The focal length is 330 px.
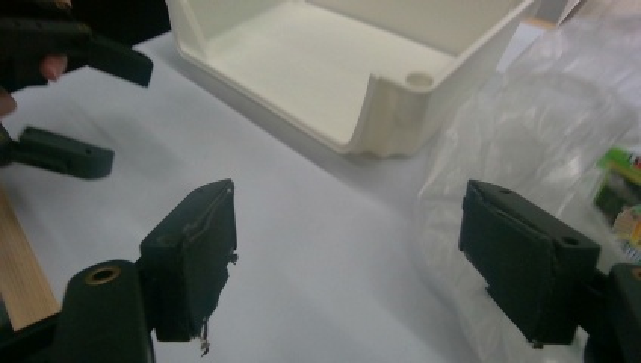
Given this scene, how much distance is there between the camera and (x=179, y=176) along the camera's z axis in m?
0.257

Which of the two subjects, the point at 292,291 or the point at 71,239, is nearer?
the point at 292,291

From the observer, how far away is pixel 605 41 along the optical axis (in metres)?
0.228

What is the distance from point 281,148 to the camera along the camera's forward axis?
0.270 meters

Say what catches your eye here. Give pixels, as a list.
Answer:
- crinkled bag (529, 142)

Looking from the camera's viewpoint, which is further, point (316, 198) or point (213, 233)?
point (316, 198)

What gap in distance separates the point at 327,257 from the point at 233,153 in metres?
0.119

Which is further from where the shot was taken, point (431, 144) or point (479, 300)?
point (431, 144)

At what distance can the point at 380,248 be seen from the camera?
0.214 meters

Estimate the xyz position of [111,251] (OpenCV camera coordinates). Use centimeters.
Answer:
(-14.0, 4.8, 21.9)

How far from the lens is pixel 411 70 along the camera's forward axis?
0.328 meters

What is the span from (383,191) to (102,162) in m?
0.178

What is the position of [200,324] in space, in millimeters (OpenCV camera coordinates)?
(-26, 31, 72)

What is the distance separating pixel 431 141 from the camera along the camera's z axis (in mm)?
267

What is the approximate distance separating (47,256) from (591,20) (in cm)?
40.2

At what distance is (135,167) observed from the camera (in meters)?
0.264

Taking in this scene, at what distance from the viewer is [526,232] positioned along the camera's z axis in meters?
0.071

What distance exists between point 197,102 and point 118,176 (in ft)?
0.322
